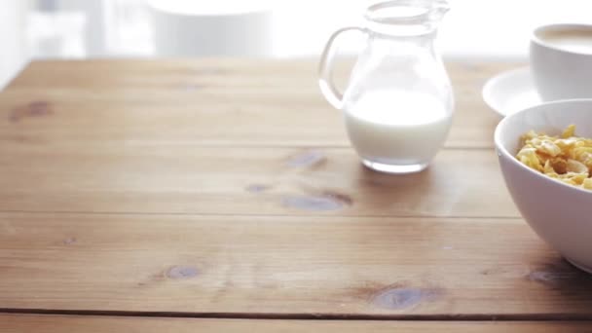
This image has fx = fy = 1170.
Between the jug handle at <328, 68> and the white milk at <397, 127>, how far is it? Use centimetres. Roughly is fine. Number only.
8
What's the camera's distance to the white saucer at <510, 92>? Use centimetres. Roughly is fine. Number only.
101
